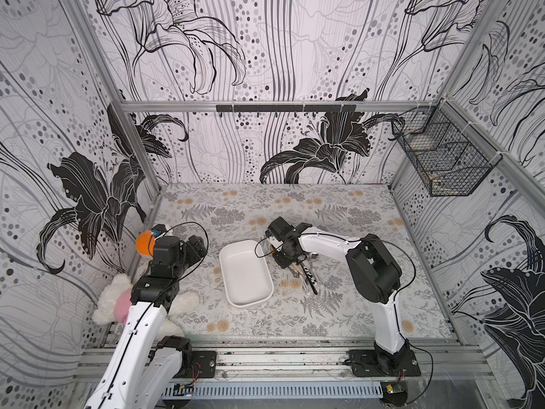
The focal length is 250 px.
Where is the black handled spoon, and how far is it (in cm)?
(314, 289), 90.0 cm
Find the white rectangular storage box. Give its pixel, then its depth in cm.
(247, 273), 94.0 cm
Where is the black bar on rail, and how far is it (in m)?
(220, 108), 0.923 m
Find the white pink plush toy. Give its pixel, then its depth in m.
(116, 298), 0.785 m
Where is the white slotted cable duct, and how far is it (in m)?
(278, 388), 0.718 m
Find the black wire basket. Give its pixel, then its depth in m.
(444, 148), 0.911 m
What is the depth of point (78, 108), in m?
0.739
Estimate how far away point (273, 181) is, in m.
1.268
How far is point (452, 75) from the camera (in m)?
0.856
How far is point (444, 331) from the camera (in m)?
0.809
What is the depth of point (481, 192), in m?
0.781
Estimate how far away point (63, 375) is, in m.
0.711
